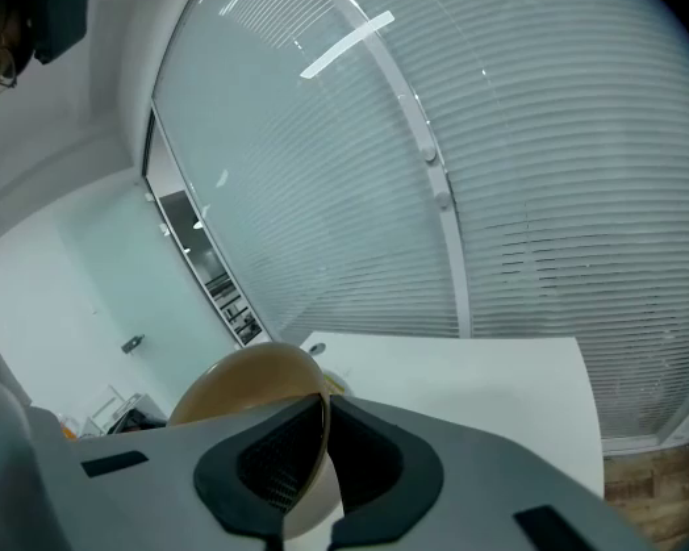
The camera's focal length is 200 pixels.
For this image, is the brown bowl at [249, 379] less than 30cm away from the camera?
Yes.
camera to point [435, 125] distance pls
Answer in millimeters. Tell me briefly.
Point [435, 125] has a depth from the camera of 345mm.
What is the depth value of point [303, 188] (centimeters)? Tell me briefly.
The z-distance from the camera to point [303, 188] is 57.9cm.
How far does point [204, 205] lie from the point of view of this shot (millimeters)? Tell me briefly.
Relative to the camera, point [204, 205] sits at a depth of 888mm.
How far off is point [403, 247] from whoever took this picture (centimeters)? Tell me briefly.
From where the picture was taken, point [403, 247] is about 52.0cm away.
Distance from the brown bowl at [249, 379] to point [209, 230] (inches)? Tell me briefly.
The Euclidean distance from point [209, 230] to the brown bowl at [249, 379] measures 45.0in.
